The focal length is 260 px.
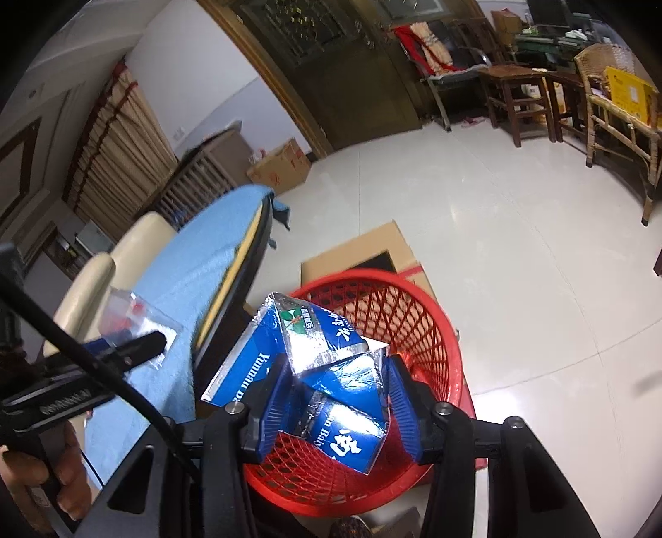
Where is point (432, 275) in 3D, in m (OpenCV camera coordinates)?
(0.368, -0.057, 0.919)

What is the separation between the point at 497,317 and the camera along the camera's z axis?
0.686m

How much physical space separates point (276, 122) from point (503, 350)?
2603 millimetres

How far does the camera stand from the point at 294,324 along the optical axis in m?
0.116

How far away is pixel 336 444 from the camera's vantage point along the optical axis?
102mm

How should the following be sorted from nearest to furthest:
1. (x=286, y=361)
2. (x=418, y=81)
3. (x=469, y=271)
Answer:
1. (x=286, y=361)
2. (x=469, y=271)
3. (x=418, y=81)

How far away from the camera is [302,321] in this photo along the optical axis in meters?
0.117

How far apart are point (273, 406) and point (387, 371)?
0.055 meters

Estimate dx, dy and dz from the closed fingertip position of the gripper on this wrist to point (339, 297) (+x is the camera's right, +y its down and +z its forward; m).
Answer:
(0.003, -0.027, 0.164)

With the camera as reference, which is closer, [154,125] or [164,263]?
[164,263]

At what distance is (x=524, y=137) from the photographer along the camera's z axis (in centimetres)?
107.6

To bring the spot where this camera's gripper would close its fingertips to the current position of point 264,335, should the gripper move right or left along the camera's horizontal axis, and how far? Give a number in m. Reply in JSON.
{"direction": "left", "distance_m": 0.037}

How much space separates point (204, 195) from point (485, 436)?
2.548 metres

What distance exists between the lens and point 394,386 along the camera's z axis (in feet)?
0.326

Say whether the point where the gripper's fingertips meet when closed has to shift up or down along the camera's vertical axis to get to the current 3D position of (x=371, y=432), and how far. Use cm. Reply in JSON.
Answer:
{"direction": "down", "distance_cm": 2.8}

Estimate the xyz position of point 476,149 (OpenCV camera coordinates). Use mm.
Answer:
(901, -899, 1264)

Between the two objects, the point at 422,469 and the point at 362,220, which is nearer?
the point at 422,469

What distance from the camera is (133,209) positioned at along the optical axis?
9.019 ft

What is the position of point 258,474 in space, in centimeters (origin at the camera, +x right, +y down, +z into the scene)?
(-6.9, 16.6, 17.8)

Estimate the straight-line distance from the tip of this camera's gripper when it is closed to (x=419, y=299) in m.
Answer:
0.113

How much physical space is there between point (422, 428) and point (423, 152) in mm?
1883

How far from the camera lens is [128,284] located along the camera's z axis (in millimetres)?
803

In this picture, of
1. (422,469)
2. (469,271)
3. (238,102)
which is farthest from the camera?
(238,102)

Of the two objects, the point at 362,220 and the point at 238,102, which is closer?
the point at 362,220

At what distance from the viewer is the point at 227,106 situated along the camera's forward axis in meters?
1.906

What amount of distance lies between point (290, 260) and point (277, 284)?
17.7 cm

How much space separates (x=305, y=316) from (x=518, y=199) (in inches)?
48.06
